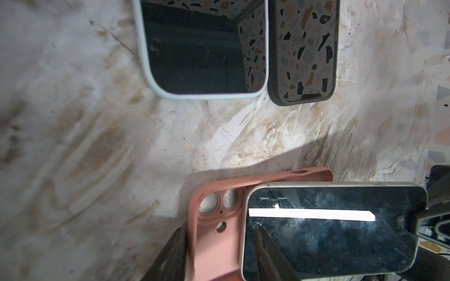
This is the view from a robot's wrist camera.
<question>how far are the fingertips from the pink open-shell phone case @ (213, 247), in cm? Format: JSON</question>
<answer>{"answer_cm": 1.4}</answer>
